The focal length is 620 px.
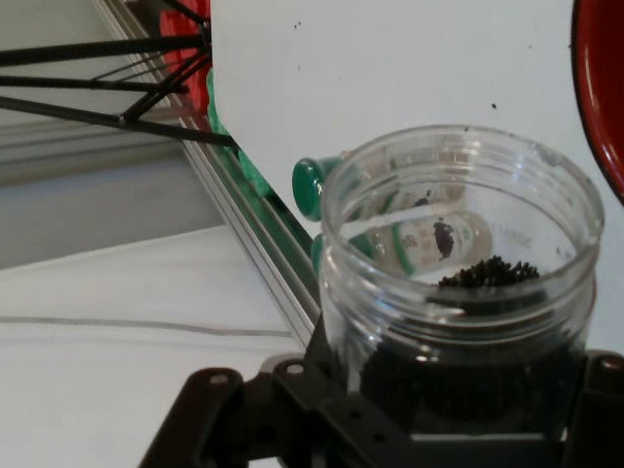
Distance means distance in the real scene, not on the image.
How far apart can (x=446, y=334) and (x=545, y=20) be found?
23.2 centimetres

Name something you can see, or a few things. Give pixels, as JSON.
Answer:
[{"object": "jar", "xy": [459, 280]}]

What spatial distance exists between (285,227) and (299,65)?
1.102 feet

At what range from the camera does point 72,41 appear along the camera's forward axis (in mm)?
1706

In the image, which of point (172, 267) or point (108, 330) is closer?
point (108, 330)

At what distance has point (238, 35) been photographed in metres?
0.717

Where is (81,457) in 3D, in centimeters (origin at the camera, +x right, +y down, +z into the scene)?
(-24.2, 23.6, 66.4)

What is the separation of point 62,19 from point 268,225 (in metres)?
1.312

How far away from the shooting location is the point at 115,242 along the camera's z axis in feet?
3.152

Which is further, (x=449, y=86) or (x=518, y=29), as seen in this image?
(x=449, y=86)

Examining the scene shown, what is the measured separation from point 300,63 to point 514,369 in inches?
19.11

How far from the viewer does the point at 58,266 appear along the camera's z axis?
907 millimetres

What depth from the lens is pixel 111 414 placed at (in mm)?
709

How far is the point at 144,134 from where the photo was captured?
1164 millimetres

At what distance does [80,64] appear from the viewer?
57.23 inches

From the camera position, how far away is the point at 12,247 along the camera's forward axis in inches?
36.75

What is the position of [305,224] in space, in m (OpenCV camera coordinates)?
(-0.006, -0.010, 0.640)

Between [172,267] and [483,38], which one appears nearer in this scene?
[483,38]
